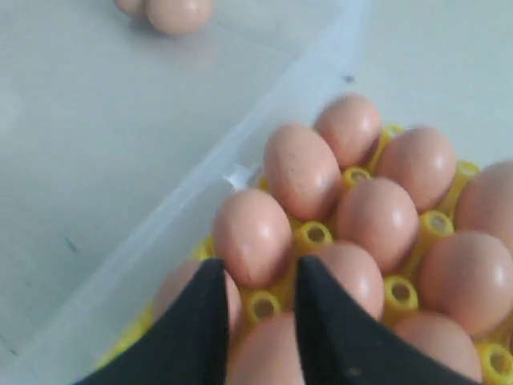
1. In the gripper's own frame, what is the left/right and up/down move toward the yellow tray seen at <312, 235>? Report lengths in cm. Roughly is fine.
right 3 cm, down 3 cm
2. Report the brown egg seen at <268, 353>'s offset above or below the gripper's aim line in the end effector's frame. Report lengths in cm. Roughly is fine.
down 4 cm
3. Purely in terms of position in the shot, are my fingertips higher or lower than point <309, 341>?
higher
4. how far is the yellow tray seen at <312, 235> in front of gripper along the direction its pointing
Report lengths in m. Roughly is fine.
0.09 m
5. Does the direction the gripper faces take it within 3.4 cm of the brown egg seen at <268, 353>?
no
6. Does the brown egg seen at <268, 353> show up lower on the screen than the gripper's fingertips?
yes
